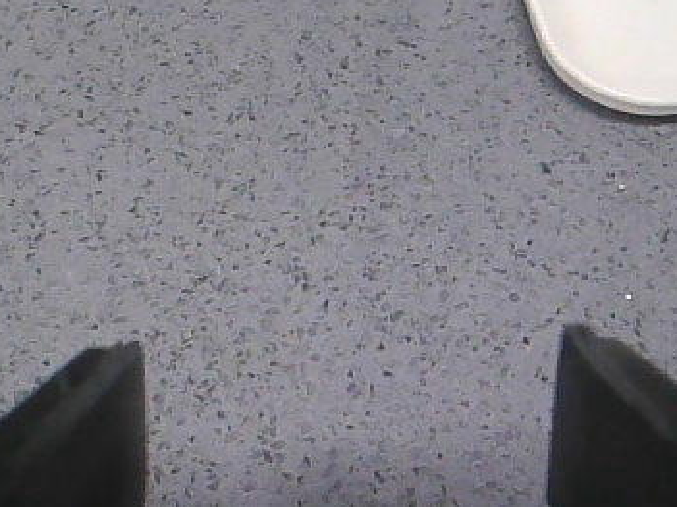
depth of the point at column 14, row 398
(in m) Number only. 0.254
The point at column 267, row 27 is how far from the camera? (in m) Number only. 0.319
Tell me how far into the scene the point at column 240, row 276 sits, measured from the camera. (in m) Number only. 0.272
